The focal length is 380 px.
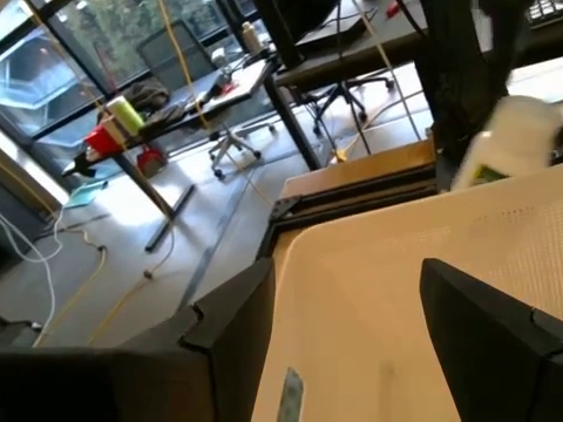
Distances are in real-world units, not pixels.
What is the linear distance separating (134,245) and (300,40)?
273.1 centimetres

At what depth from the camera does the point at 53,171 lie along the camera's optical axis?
16.067ft

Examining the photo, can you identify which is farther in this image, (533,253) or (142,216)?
(142,216)

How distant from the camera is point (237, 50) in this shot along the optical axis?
3.317 meters

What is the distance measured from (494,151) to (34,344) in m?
3.444

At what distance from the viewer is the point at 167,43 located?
3.264 metres

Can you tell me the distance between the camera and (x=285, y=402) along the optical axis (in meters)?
0.243

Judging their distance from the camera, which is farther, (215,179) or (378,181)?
(215,179)

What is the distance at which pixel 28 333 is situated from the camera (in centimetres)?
294.8

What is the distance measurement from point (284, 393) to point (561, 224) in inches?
9.12

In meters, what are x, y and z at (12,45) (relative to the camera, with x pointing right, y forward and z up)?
(-2.749, 4.034, 1.699)

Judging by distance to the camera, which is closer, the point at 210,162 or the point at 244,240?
the point at 244,240

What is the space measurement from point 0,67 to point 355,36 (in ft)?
15.544

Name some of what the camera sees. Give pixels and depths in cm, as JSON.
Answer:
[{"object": "white bottle", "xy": [507, 140], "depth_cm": 27.3}]

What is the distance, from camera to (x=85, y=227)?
4246mm

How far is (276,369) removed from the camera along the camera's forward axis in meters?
0.241

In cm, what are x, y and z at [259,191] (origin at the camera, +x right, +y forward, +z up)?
(-16.2, 293.5, 14.8)

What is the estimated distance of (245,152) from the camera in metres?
3.590
